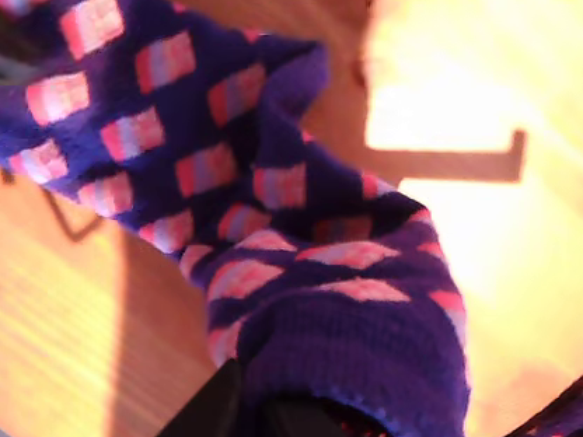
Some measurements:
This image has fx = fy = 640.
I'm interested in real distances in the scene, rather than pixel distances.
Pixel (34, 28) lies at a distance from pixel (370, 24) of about 11.8 centimetres.
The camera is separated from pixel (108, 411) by 27.4 centimetres.
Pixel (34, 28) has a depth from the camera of 22.2 centimetres.
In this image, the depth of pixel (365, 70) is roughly 23.2 centimetres.
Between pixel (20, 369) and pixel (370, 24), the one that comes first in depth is pixel (370, 24).
